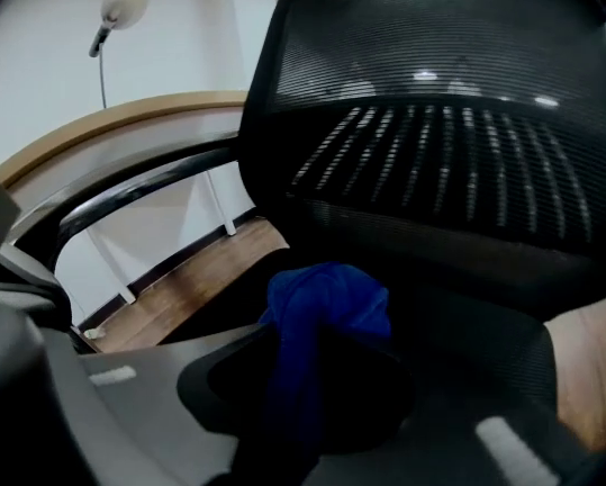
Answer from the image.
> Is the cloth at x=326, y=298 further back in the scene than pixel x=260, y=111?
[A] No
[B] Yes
[A]
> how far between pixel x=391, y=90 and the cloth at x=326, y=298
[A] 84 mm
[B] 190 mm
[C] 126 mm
[B]
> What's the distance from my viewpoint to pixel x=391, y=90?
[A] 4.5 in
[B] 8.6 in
[A]
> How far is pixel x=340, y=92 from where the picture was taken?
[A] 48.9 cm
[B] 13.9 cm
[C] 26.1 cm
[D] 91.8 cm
[B]
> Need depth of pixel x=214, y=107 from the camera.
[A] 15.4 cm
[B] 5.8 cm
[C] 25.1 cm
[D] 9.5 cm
[C]
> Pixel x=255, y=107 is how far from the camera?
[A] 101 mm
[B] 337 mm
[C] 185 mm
[C]
